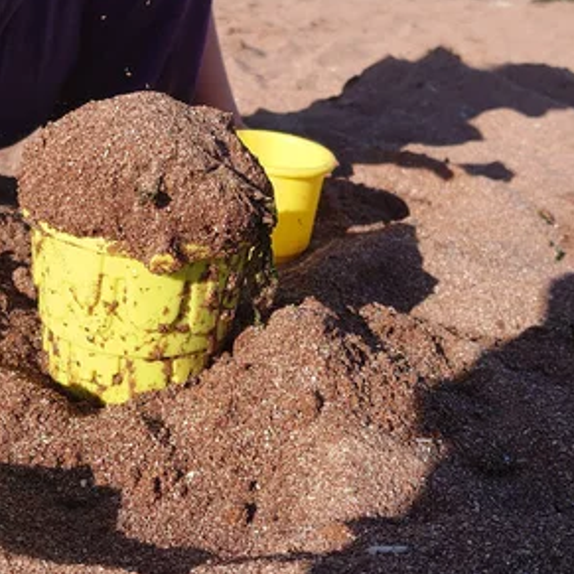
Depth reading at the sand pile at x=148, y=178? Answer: Around 98.0 cm.
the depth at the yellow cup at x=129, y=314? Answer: Around 99.3 cm.
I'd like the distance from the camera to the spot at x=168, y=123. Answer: Around 101.7 cm.
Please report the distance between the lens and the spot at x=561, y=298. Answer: Around 127.6 cm.
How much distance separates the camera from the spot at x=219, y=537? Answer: Around 91.2 cm.
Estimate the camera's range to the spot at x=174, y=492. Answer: Around 94.3 cm.
